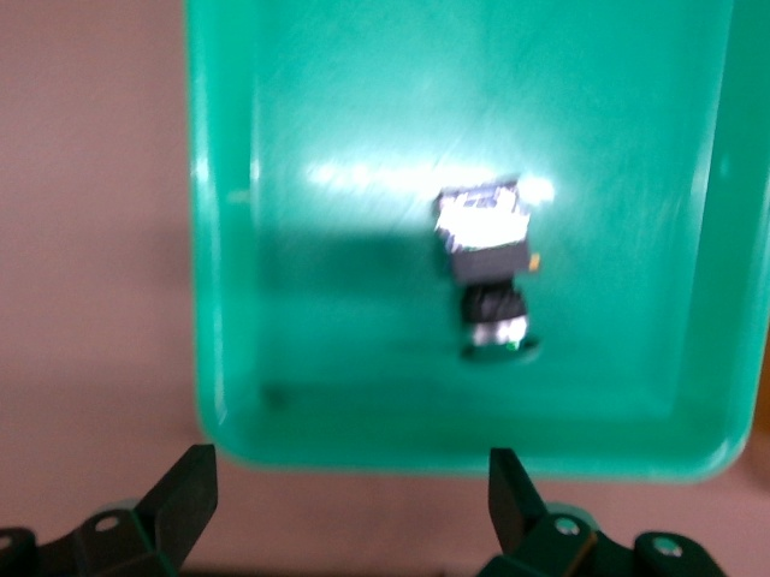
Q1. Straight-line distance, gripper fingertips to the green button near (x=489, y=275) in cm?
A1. 9 cm.

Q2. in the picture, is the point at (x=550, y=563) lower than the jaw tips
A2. Yes.

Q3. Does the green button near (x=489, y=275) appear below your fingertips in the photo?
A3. No.

